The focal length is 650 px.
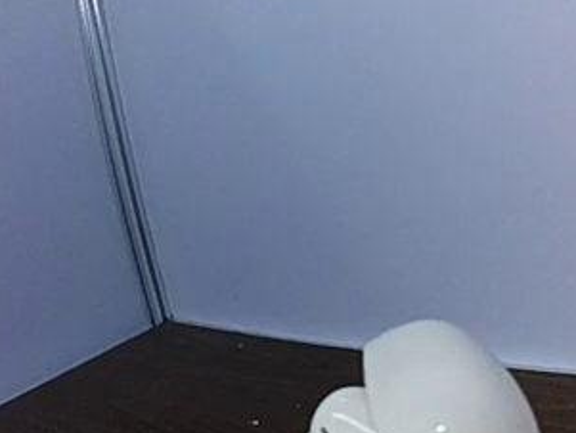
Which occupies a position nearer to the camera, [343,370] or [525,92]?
[525,92]

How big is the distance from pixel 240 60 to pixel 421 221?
30.5 centimetres

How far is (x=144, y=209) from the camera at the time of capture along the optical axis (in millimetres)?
1003

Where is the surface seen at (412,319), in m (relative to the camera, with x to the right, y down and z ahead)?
(0.142, 0.118, 0.730)

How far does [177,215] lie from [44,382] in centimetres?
32.0

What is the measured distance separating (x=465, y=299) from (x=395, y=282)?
0.089 meters

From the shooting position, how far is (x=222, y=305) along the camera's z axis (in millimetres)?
941

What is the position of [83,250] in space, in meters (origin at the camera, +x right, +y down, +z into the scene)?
(-0.314, 0.050, 0.962)

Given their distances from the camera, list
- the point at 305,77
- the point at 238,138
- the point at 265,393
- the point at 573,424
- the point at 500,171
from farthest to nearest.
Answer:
the point at 238,138
the point at 305,77
the point at 265,393
the point at 500,171
the point at 573,424

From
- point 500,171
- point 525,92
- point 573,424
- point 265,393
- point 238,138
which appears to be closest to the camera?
point 573,424

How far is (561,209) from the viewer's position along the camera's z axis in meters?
0.579

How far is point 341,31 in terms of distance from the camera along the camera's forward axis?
689mm

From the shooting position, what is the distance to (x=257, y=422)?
0.631 m

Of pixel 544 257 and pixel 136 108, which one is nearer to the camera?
pixel 544 257

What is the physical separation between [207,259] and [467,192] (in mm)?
429

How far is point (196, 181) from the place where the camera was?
0.906 metres

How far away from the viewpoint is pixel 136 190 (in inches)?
39.51

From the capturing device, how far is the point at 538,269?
0.610 meters

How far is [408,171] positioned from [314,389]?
0.831ft

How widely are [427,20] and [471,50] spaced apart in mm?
56

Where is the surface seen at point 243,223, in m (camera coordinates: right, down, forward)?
(-0.058, 0.009, 0.864)

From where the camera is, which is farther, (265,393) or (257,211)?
(257,211)

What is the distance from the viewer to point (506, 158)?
0.604m
